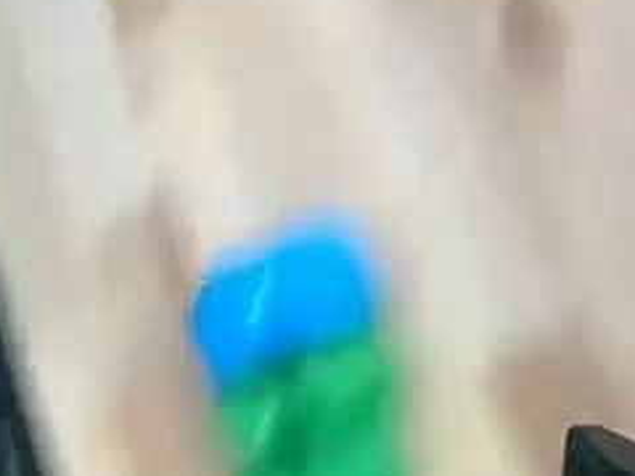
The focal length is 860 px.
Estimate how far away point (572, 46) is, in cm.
30.1
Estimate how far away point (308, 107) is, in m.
0.336
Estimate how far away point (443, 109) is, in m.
0.316
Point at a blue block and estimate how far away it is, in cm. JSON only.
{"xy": [287, 300], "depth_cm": 28.3}
